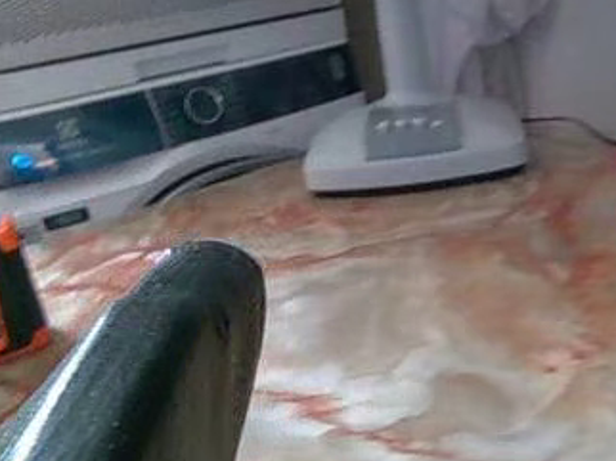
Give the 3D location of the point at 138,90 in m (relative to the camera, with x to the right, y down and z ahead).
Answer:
(-0.226, -0.189, 1.084)

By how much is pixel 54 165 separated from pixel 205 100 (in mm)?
219

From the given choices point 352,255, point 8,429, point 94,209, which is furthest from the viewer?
point 94,209

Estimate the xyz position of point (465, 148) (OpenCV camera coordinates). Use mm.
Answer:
(159, -83, 765)

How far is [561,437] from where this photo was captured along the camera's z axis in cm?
37.9

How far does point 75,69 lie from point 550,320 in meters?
0.77

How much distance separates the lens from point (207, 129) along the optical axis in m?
1.12

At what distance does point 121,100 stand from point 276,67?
0.24m

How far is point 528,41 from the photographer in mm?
1057

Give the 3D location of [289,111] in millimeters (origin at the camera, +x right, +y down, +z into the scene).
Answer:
(-25, -177, 1172)

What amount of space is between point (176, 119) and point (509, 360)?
751 mm

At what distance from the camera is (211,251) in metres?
0.10

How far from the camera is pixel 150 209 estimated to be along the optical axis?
0.89 m

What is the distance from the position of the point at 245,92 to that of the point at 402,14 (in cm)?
34.5

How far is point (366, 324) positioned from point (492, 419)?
14.9 cm

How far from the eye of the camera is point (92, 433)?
2.59 inches

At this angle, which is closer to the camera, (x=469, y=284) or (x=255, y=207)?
(x=469, y=284)

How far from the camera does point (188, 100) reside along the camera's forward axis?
1.11 metres

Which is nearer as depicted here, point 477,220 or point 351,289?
point 351,289

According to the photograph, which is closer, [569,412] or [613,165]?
[569,412]

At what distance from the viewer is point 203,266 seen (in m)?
0.10

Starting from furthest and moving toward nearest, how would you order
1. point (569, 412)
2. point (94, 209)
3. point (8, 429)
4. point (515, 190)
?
point (94, 209)
point (515, 190)
point (569, 412)
point (8, 429)

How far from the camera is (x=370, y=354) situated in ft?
1.62
